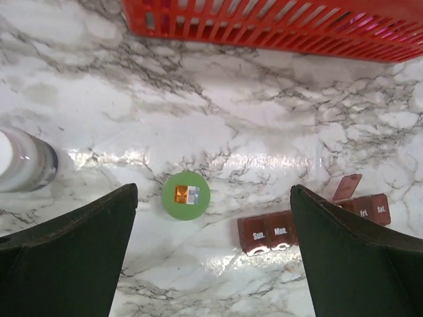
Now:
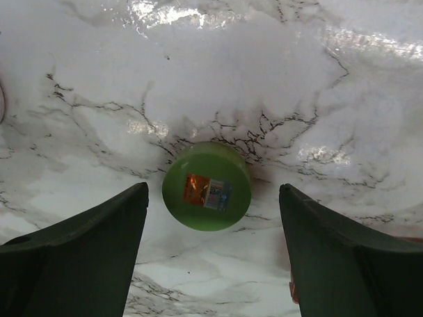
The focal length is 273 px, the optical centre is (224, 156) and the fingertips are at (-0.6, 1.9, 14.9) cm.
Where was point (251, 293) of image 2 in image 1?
[222, 274]
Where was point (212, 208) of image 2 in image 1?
[191, 203]
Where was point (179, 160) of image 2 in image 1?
[168, 182]
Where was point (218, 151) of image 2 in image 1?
[188, 174]
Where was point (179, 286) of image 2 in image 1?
[173, 283]
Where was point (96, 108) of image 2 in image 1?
[117, 163]
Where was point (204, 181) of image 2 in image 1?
[184, 188]
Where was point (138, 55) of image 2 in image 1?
[141, 134]
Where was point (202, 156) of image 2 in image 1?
[181, 176]
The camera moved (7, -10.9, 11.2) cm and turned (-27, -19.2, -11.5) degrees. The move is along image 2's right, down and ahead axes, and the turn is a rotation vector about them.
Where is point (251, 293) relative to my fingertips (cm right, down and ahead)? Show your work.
Match in image 1: (222, 274)
Lens distortion: small
Corrected for the turn = (222, 274) rotated by (27, 19.2, 11.5) degrees = (304, 147)
Disparity in y = 147 − 293 = -146 px
Pixels from centre = 147 − 156 = -9 px
Depth = (focal length × move down − pixels from centre × move ahead) / disparity = (273 × (-10.9) − (-9) × 11.2) / (-146) = (-2975.7 − (-100.8)) / (-146) = -2874.9 / (-146) = 19.7 cm
Right of the camera = (x − centre x) × depth / focal length = (251 − 224) × 19.7 / 273 = 1.9 cm
Down from the camera = (y − centre y) × depth / focal length = (293 − 156) × 19.7 / 273 = 9.9 cm
Offset = (right, down, depth) − fingertips = (1.9, 9.9, 19.7) − (-0.6, 1.9, 14.9) = (2.5, 8.0, 4.8) cm
Would the fingertips close on that exact spot? no
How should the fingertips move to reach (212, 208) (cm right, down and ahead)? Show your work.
Match in image 1: (191, 203)
Lens distortion: small
Corrected for the turn = (191, 203) rotated by (27, 19.2, 11.5) degrees = (290, 72)
Disparity in y = 72 − 208 = -136 px
Pixels from centre = 72 − 156 = -84 px
Depth = (focal length × move down − pixels from centre × move ahead) / disparity = (273 × (-10.9) − (-84) × 11.2) / (-136) = (-2975.7 − (-940.8)) / (-136) = -2034.9 / (-136) = 15.0 cm
Right of the camera = (x − centre x) × depth / focal length = (212 − 224) × 15.0 / 273 = -0.7 cm
Down from the camera = (y − centre y) × depth / focal length = (208 − 156) × 15.0 / 273 = 2.9 cm
Offset = (right, down, depth) − fingertips = (-0.7, 2.9, 15.0) − (-0.6, 1.9, 14.9) = (-0.1, 1.0, 0.1) cm
Would the fingertips close on that exact spot? yes
